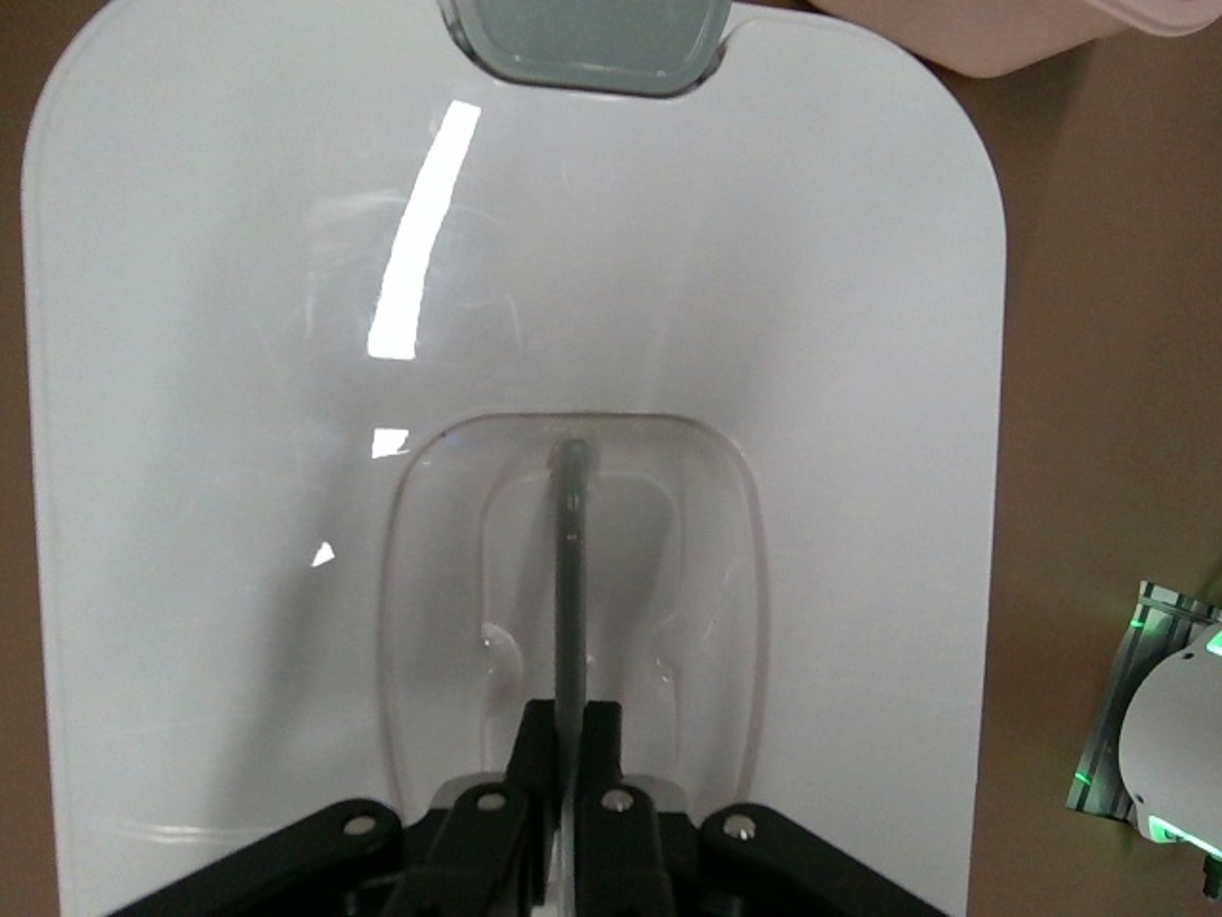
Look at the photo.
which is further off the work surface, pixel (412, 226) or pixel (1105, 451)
Pixel (412, 226) is higher.

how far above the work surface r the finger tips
I'd estimate 0.266 meters.

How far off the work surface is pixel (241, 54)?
It's 0.227 meters up.

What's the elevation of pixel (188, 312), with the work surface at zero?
Its height is 0.222 meters.

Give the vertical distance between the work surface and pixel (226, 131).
It's 0.225 meters up.

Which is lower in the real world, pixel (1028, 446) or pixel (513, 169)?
It's pixel (1028, 446).

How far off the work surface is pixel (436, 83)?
It's 0.228 meters up.

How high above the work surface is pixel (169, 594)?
It's 0.225 meters up.

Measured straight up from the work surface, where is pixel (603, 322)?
Its height is 0.229 meters.

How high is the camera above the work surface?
The camera is at 0.417 meters.

